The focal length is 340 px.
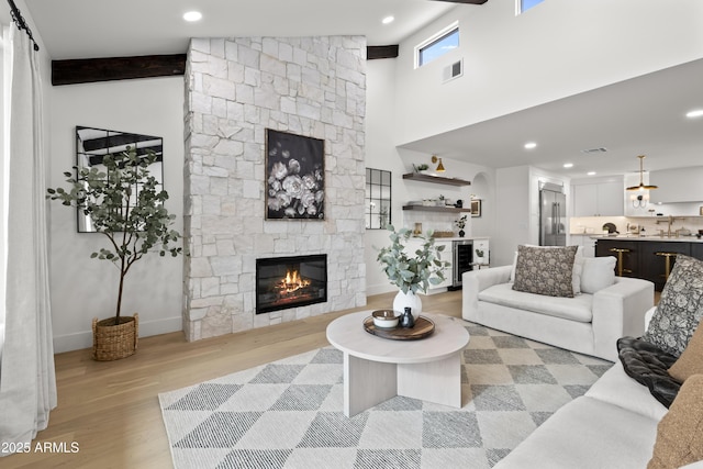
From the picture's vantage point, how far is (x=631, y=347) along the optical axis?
169cm

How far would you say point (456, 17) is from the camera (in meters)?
4.63

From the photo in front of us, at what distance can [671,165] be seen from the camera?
7.00m

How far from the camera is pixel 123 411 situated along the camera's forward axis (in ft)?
6.79

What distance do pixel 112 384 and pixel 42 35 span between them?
270 cm

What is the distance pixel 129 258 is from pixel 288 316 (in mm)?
1679

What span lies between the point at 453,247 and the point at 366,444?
4332 mm

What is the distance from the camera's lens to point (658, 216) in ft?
25.9

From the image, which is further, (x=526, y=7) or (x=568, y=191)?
(x=568, y=191)

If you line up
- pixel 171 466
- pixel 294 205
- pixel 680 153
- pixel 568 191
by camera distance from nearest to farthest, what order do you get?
pixel 171 466, pixel 294 205, pixel 680 153, pixel 568 191

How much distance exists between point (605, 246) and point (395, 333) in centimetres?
632

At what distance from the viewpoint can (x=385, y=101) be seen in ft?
17.8

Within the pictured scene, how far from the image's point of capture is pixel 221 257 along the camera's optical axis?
3434 millimetres

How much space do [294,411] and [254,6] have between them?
3139 mm

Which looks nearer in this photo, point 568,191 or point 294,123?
point 294,123

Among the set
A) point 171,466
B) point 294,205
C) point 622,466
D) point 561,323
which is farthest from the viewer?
point 294,205

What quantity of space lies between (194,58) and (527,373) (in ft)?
13.0

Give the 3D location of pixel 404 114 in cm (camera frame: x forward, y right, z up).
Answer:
(539, 84, 189)

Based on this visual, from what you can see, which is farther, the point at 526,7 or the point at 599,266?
the point at 526,7

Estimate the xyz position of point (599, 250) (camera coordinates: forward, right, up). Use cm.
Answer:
(654, 474, -32)

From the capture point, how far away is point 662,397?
1278mm

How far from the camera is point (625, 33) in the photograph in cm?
312

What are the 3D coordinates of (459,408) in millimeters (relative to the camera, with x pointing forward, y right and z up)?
(2041, 647, -1037)
